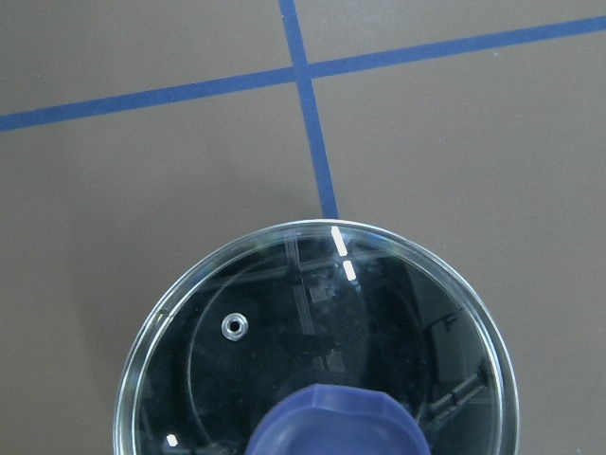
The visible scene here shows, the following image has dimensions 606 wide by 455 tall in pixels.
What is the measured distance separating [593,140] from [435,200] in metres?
0.120

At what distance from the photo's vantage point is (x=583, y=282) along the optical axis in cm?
29.6

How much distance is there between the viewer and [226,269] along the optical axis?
21.9 centimetres

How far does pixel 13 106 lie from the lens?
273mm

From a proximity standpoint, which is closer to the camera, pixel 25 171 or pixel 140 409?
pixel 140 409

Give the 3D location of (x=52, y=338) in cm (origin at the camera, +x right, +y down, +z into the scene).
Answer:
(-15.3, 6.7, 26.9)

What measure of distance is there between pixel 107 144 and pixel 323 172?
13.8cm

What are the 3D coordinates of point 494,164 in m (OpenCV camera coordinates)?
(0.129, -0.043, 0.295)

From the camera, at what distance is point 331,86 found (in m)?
0.289

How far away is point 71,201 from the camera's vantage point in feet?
0.897

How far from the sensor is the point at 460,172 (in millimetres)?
293

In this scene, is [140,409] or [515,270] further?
[515,270]

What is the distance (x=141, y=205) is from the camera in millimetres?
276

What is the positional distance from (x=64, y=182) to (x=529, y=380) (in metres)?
0.325

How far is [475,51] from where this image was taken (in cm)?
29.7

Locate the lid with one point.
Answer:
[311,331]

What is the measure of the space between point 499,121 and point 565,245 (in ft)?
0.311
